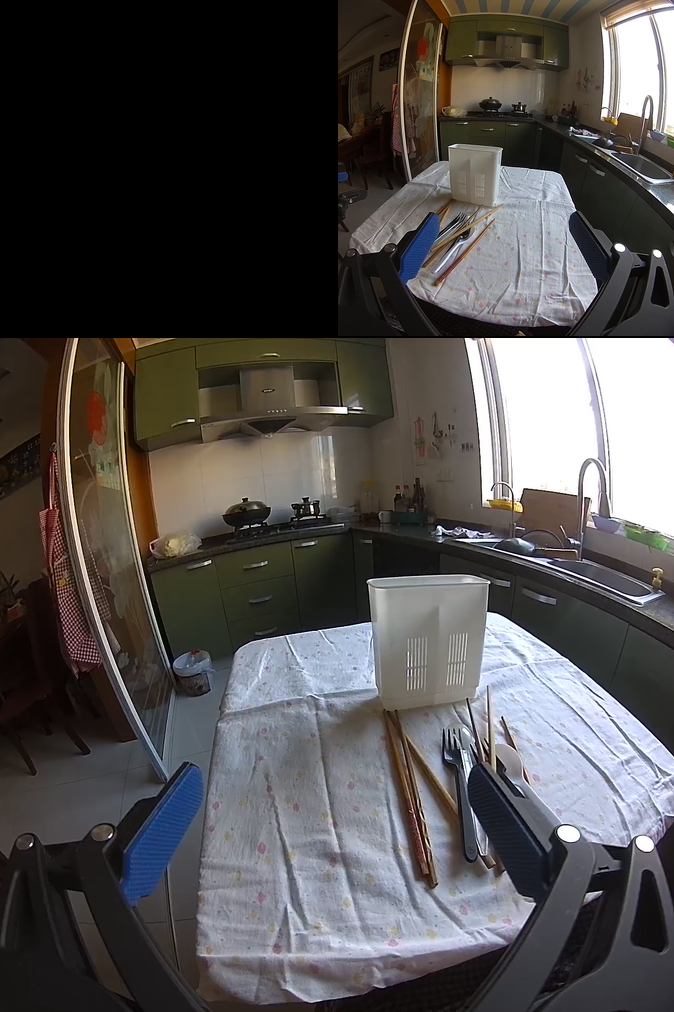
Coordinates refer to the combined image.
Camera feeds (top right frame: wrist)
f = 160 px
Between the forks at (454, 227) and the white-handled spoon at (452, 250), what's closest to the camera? It looks like the white-handled spoon is nearer.
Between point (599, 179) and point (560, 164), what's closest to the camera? It looks like point (599, 179) is nearer.
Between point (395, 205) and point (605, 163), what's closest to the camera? It looks like point (395, 205) is nearer.
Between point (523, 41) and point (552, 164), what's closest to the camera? It looks like point (552, 164) is nearer.
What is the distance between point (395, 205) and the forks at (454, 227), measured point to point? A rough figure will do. They're about 0.22 m apart.
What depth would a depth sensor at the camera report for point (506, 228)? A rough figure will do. Somewhere near 0.37 m.
